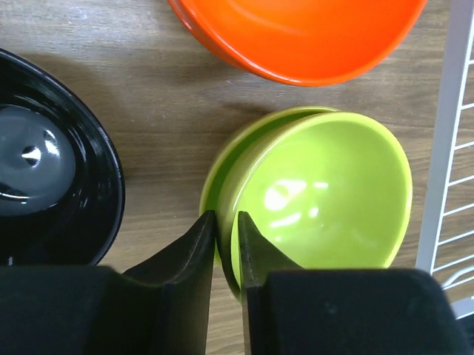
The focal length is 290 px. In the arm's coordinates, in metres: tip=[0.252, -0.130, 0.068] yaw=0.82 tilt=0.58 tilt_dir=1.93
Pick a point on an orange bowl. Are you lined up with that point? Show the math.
Orange bowl: at (297, 42)
Spot straight below the gripper: (207, 181)
Error right in the picture ≈ 0.033 m
Error up in the picture ≈ 0.082 m
Picture right, in the arm's axes = (cos(yaw), sin(yaw)) = (cos(0.82), sin(0.82)) = (0.682, 0.731)
Picture up, in the arm's axes = (-sin(yaw), cos(yaw)) = (-0.731, 0.682)
Move = error right · picture right + error up · picture up = 0.033 · (0.682, 0.731) + 0.082 · (-0.731, 0.682) = (-0.037, 0.080) m
Target = tip + move = (0.252, -0.130) + (-0.037, 0.080) = (0.215, -0.050) m
Distance to move = √((-0.037)² + 0.080²) = 0.088 m
Lined up (within 0.02 m)? 0.088 ≥ 0.02, so no
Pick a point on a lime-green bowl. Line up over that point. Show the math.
Lime-green bowl: at (321, 184)
Spot straight below the gripper: (207, 181)
Error right in the picture ≈ 0.067 m
Error up in the picture ≈ 0.003 m
Picture right, in the arm's axes = (cos(yaw), sin(yaw)) = (cos(0.82), sin(0.82)) = (0.682, 0.731)
Picture up, in the arm's axes = (-sin(yaw), cos(yaw)) = (-0.731, 0.682)
Move = error right · picture right + error up · picture up = 0.067 · (0.682, 0.731) + 0.003 · (-0.731, 0.682) = (0.044, 0.051) m
Target = tip + move = (0.252, -0.130) + (0.044, 0.051) = (0.296, -0.079) m
Distance to move = √(0.044² + 0.051²) = 0.067 m
Already lined up (within 0.02 m)? 0.067 ≥ 0.02, so no
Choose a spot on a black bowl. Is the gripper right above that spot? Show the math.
Black bowl: at (72, 229)
Spot straight below the gripper: (207, 181)
Error right in the picture ≈ -0.078 m
Error up in the picture ≈ -0.006 m
Picture right, in the arm's axes = (cos(yaw), sin(yaw)) = (cos(0.82), sin(0.82)) = (0.682, 0.731)
Picture up, in the arm's axes = (-sin(yaw), cos(yaw)) = (-0.731, 0.682)
Move = error right · picture right + error up · picture up = -0.078 · (0.682, 0.731) + (-0.006) · (-0.731, 0.682) = (-0.049, -0.061) m
Target = tip + move = (0.252, -0.130) + (-0.049, -0.061) = (0.203, -0.191) m
Distance to move = √((-0.049)² + (-0.061)²) = 0.078 m
Lined up (within 0.02 m)? 0.078 ≥ 0.02, so no
